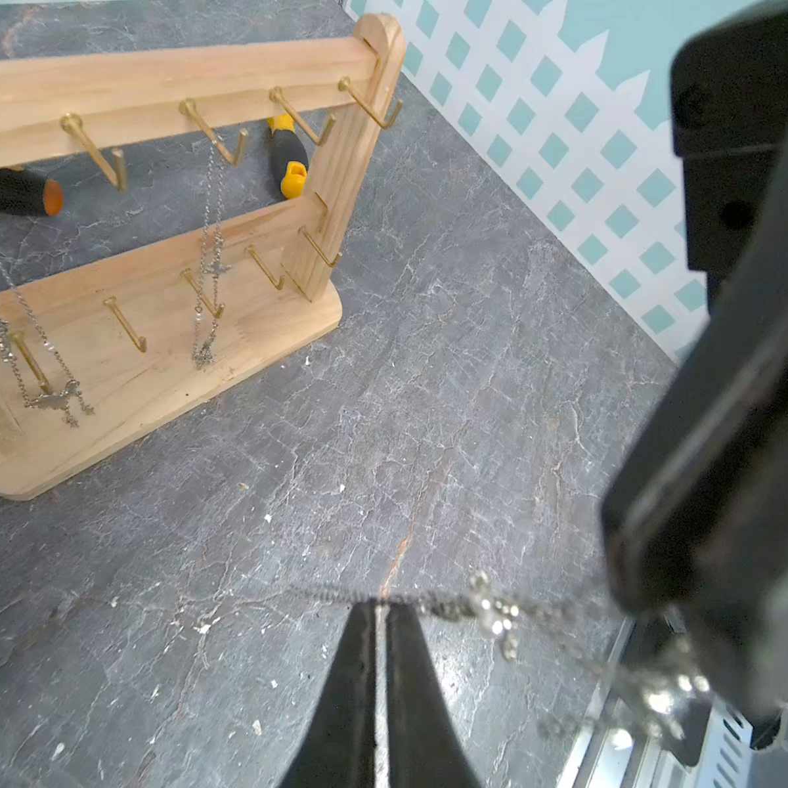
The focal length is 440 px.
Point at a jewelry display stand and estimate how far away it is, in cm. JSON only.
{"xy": [0, 113], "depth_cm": 12.7}
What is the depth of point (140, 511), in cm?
25.5
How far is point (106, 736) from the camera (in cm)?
20.9
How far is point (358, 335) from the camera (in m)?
0.370
